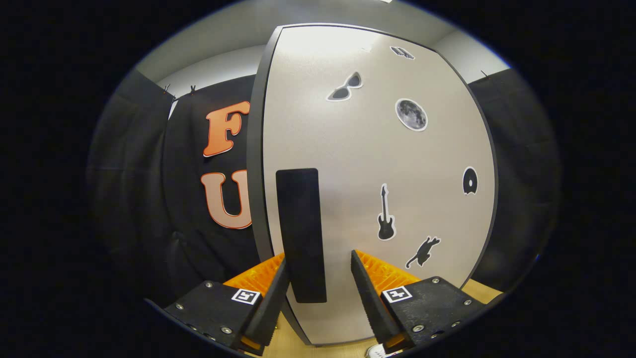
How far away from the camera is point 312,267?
115mm

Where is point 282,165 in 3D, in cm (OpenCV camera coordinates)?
(-3.3, -1.9, 13.2)

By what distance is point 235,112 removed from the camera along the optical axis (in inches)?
24.26

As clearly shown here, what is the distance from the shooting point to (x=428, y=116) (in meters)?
0.137

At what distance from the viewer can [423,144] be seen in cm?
13.8

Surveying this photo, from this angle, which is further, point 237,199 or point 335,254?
point 237,199

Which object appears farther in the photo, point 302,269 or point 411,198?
point 411,198

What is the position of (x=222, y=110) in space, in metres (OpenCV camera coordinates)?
(-0.492, -0.424, 0.614)

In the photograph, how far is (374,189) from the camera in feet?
0.450

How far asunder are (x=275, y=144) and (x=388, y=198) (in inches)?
4.47

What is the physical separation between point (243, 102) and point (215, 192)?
509 mm

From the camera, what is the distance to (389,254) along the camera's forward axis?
14.0 centimetres

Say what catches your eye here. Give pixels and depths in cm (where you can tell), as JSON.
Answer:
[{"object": "shoe cabinet door", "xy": [397, 164], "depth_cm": 13.7}, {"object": "white shoe", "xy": [377, 352]}]

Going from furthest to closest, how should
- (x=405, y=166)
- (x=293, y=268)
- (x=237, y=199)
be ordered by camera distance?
(x=237, y=199) > (x=405, y=166) > (x=293, y=268)

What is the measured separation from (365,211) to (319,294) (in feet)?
0.325

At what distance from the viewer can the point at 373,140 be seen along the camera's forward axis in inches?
5.34

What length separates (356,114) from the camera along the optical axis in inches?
5.27

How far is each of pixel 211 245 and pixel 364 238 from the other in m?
0.905
